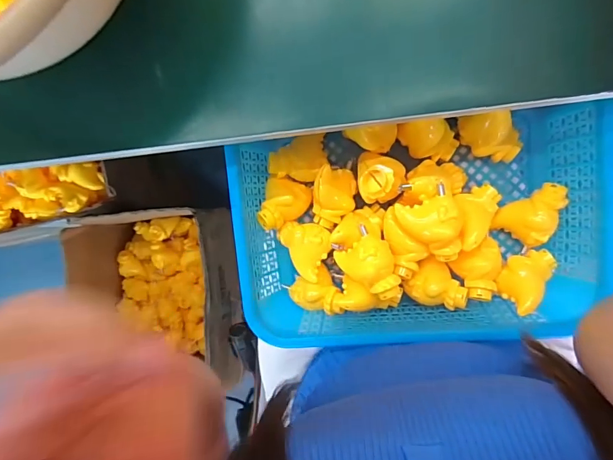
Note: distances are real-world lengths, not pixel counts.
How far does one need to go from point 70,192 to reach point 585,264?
806 millimetres

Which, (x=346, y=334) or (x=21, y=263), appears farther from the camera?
(x=21, y=263)

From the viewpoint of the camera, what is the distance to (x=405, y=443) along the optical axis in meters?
0.209

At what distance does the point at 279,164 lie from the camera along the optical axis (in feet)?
1.400

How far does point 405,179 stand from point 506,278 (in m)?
0.152

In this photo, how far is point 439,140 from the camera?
41.3cm

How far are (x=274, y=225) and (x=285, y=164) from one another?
6.6 centimetres

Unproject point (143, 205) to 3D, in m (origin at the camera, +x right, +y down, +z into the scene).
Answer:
(-0.345, -0.051, 0.838)

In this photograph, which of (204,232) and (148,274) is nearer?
(204,232)

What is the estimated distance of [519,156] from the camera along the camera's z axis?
1.437 ft

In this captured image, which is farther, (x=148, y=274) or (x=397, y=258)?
(x=148, y=274)

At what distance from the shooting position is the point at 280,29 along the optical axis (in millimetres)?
469

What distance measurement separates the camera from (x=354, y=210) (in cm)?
44.1

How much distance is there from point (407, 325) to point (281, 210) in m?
0.183

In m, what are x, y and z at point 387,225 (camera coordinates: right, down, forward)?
(0.086, -0.005, 0.422)

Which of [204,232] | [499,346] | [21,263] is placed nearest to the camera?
[499,346]

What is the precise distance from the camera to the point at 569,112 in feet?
1.281

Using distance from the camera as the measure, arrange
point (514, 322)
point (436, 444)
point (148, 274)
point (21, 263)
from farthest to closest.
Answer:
point (21, 263) > point (148, 274) > point (514, 322) > point (436, 444)

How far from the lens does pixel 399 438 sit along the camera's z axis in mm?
213

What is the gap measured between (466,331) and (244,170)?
280mm

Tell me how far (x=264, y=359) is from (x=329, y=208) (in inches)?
10.00

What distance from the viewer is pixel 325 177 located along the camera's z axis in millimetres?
408

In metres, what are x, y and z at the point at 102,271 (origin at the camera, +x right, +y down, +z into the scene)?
(-0.455, 0.093, 0.879)
